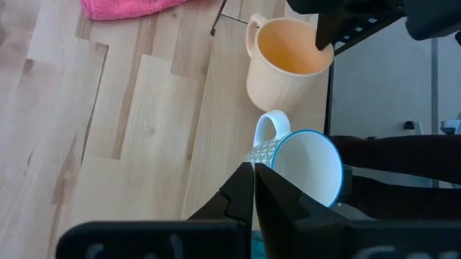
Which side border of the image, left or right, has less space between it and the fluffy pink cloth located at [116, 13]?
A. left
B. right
A. left
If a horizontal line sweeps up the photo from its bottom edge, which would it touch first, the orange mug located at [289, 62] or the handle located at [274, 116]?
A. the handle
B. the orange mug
A. the handle
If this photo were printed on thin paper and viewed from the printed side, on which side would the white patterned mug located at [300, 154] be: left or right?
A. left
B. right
B. right
